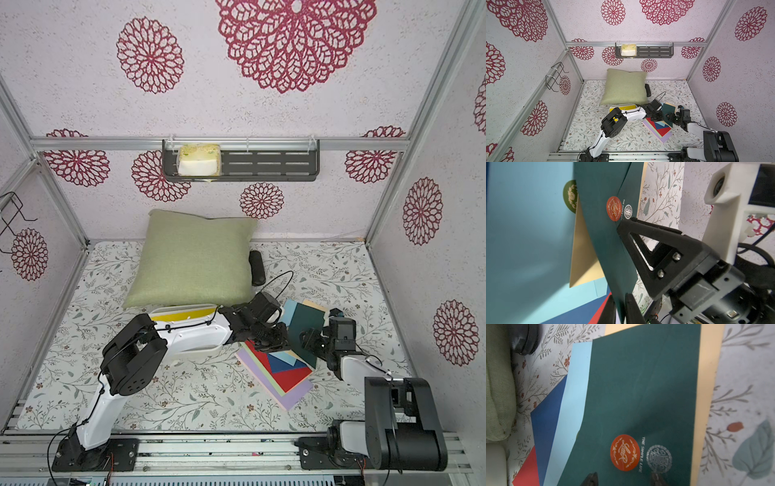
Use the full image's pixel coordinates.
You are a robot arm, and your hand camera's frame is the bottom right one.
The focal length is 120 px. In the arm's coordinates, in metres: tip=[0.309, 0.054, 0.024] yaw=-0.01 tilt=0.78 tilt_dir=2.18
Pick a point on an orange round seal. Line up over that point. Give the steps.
Orange round seal: pixel (625, 452)
Where the gripper would land: (632, 475)
Offset right in the picture ≈ -0.007 m
Offset up in the picture ≈ 0.018 m
Picture right, in the arm's axes = (cos(yaw), sin(yaw)) = (cos(-0.01), sin(-0.01)) = (1.000, -0.010)
Picture up, in the arm's axes = (-sin(yaw), cos(yaw)) = (0.010, 1.000)
Move = offset right × picture right + offset up × picture up = -0.007 × (1.000, -0.010) + 0.018 × (0.010, 1.000) = (-0.007, 0.018) m
Goal = tip + move = (0.309, 0.054) + (-0.007, 0.018) = (0.302, 0.072) m
Length of the move = √((-0.007)² + 0.018²) = 0.019 m
Already lined up (within 0.02 m)? 0.019 < 0.02, so yes
